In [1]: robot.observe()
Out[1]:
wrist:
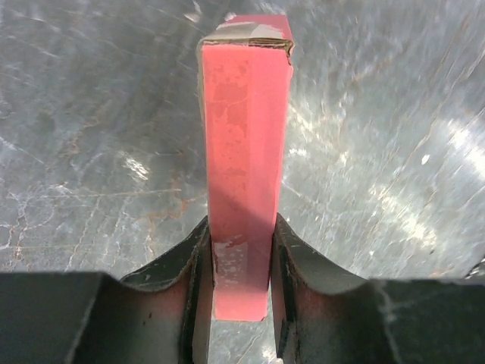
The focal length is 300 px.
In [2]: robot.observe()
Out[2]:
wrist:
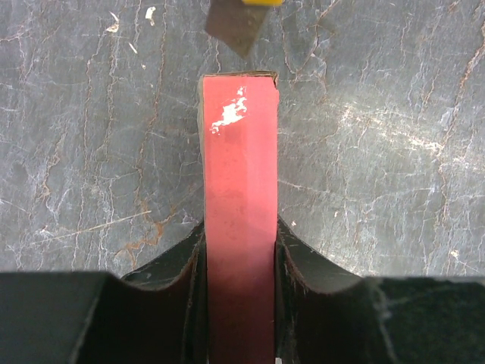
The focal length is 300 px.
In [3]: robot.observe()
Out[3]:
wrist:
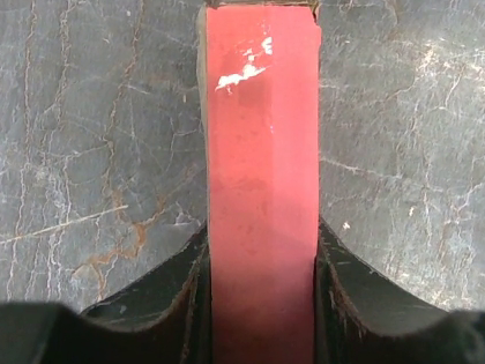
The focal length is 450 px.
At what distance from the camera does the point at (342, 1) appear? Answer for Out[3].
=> 16.8 cm, roughly.
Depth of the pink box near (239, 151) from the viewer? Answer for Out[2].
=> Close to 9.8 cm.
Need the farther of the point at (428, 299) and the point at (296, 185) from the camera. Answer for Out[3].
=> The point at (428, 299) is farther.
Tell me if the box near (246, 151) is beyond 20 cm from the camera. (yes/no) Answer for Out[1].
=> No.
